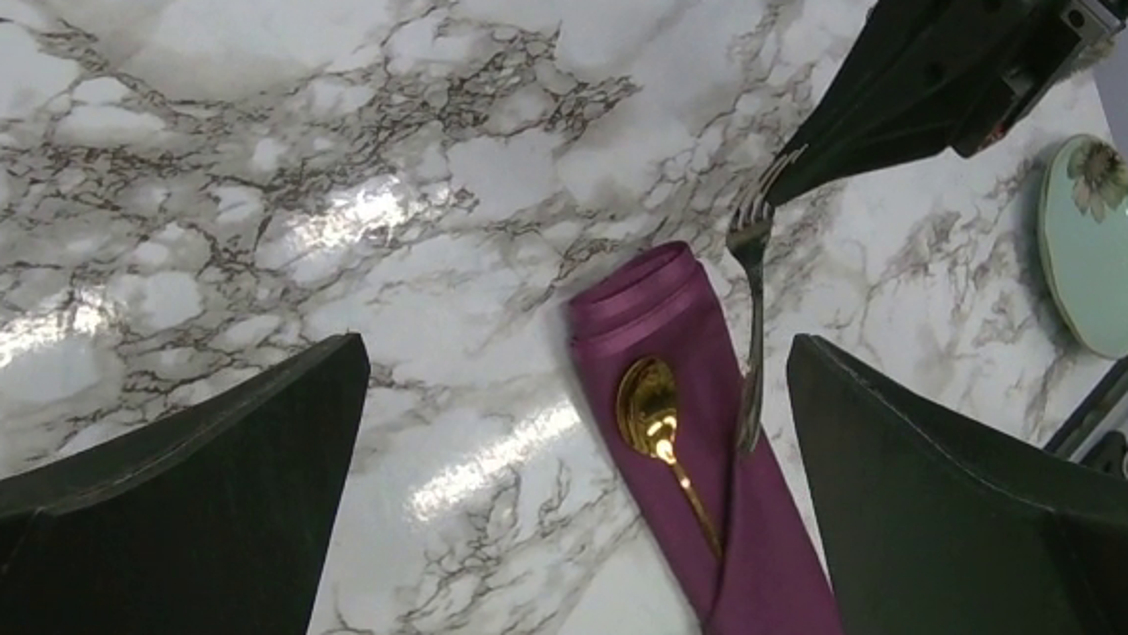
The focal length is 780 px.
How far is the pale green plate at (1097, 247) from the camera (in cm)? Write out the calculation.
Actual span ≈ 19.8 cm
Opposite edges: (1078, 134), (1112, 358)
Apparent span = √((1112 − 1078)² + (358 − 134)²) = 227 px
Distance = focal length × actual span / apparent span = 780 × 19.8 / 227 = 68.0 cm
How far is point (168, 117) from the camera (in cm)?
29.8
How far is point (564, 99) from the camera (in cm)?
40.2
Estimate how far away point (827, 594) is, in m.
0.441
